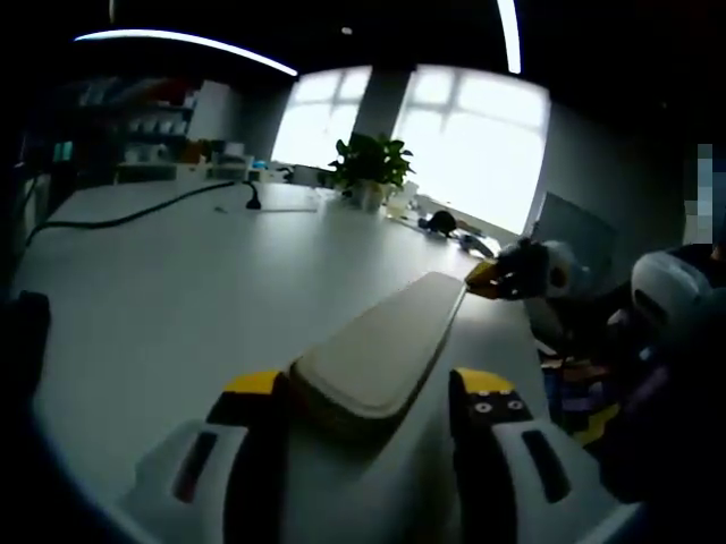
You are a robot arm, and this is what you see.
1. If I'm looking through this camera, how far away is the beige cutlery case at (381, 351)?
About 0.4 feet.
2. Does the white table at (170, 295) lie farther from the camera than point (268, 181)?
No.
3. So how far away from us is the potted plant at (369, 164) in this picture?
About 3.3 feet.
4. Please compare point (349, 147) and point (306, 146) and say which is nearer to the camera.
Point (349, 147).
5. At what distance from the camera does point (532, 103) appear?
About 5.4 feet.
